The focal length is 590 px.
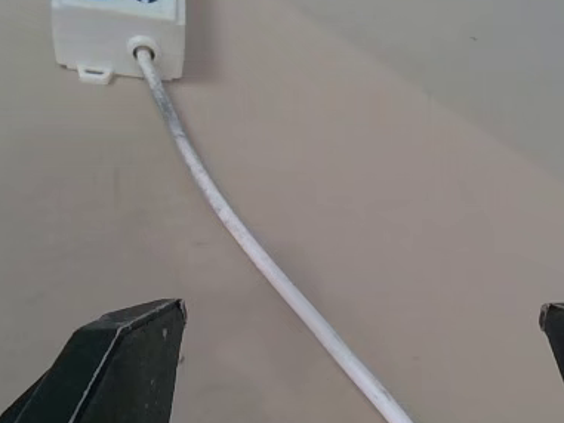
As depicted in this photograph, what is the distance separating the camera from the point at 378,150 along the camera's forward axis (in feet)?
1.025

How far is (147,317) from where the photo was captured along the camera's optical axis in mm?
86

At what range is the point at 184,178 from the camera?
0.263m

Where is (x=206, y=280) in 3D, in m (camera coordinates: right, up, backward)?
(-0.029, -0.027, -0.230)

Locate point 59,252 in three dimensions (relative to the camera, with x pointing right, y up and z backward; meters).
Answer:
(-0.083, -0.016, -0.223)

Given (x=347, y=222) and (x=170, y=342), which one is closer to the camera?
(x=170, y=342)

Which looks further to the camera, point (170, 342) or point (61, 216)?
point (61, 216)

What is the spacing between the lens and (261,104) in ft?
1.020

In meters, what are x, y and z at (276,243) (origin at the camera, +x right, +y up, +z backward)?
(-0.002, -0.014, -0.251)

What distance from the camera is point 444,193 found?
0.304m

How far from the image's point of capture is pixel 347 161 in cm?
30.0

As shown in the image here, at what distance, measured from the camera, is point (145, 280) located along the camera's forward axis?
0.223 metres

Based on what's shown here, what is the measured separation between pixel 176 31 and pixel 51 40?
0.238 ft

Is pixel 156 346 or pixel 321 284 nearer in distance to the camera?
pixel 156 346

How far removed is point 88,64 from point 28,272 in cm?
11.5

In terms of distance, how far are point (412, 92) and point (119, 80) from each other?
6.60 inches

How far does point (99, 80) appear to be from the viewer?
0.288 m

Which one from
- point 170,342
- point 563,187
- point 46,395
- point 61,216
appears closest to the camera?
point 46,395

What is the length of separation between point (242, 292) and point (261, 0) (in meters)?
0.215

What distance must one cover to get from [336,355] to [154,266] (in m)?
0.078

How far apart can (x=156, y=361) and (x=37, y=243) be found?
0.501 ft

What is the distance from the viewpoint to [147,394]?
0.273 ft

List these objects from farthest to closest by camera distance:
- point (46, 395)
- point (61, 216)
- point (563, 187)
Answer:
point (563, 187) → point (61, 216) → point (46, 395)
